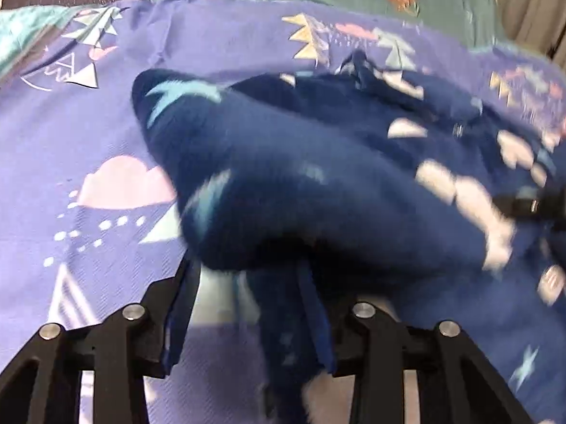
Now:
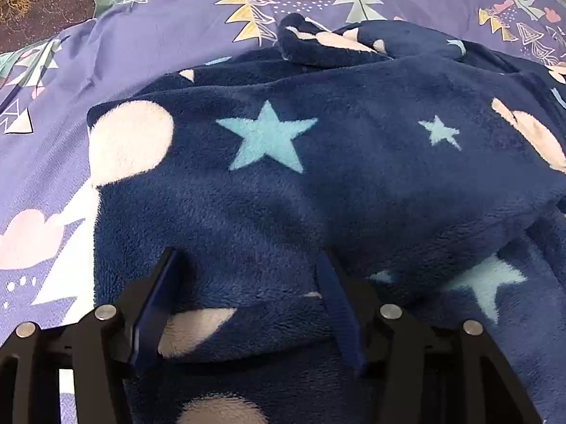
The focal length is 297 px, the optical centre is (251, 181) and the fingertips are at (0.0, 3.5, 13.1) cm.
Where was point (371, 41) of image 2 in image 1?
[414, 86]
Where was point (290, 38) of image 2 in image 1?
[367, 73]
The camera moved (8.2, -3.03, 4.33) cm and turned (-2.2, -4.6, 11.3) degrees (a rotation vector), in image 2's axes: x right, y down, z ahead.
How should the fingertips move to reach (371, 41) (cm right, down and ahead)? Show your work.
In image 1: (414, 86)
Lens distortion: too large to triangulate
Depth by eye ≈ 26.5 cm
Right of the camera ≈ 12.5 cm
Down from the camera ≈ -14.6 cm
Offset = (right, down, depth) - fingertips = (12.5, -14.6, 26.5) - (0.0, 3.5, 13.1) = (12.5, -18.1, 13.4) cm
Between the fingers? no
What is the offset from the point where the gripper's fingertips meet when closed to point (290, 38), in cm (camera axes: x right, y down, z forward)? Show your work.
In image 1: (367, 73)
Lens distortion: too large to triangulate
Depth by eye ≈ 20.2 cm
Right of the camera ≈ 2.9 cm
Down from the camera ≈ -10.6 cm
Offset = (right, down, depth) - fingertips = (2.9, -10.6, 20.2) - (0.0, 3.5, 13.1) = (2.9, -14.1, 7.1) cm
Between the fingers? no
